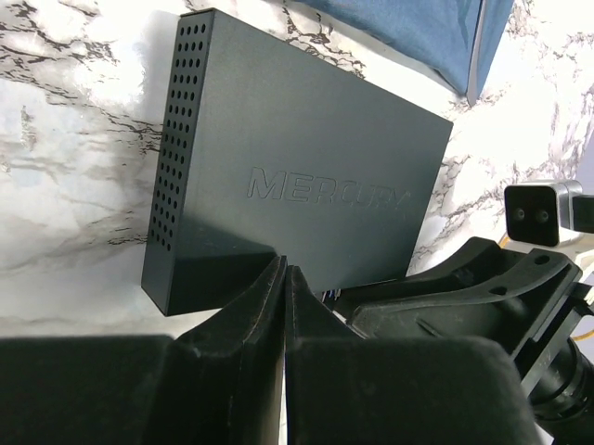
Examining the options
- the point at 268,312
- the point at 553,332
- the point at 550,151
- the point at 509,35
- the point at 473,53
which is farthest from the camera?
the point at 550,151

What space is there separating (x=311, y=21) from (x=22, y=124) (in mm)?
116

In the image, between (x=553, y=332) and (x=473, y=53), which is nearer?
(x=553, y=332)

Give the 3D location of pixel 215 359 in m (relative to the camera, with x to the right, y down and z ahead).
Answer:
(-0.010, 0.015, 0.042)

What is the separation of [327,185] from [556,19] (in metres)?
0.327

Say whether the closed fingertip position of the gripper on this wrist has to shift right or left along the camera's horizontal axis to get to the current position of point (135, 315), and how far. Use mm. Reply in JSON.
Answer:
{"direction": "left", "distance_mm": 59}

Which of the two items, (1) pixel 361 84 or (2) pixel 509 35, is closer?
(1) pixel 361 84

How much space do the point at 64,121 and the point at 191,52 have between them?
0.144 feet

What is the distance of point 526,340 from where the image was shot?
0.186 metres

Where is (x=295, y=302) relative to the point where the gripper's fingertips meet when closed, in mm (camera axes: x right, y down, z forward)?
(5, 2, -51)

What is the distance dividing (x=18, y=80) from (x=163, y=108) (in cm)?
4.1

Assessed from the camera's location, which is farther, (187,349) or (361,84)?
(361,84)

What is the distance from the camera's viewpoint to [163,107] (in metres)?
0.127

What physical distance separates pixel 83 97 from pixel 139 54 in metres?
0.023

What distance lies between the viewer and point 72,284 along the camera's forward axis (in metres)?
0.125

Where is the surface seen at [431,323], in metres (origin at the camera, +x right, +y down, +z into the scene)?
(0.069, 0.050, 0.190)

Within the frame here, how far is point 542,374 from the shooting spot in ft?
0.611

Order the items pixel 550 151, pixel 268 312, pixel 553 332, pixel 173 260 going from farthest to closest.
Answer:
pixel 550 151
pixel 553 332
pixel 173 260
pixel 268 312

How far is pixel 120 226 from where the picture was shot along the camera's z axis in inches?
5.10

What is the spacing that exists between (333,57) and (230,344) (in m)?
0.146

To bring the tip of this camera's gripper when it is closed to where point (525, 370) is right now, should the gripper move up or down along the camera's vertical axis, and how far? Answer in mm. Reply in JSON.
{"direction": "down", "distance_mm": 54}

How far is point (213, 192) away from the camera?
0.123m

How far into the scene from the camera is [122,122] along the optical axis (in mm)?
119

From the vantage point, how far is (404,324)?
0.187 meters

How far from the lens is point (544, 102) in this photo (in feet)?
1.227

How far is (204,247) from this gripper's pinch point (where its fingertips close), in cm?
3.6

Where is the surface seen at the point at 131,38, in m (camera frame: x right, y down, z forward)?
(-0.053, -0.060, 0.113)
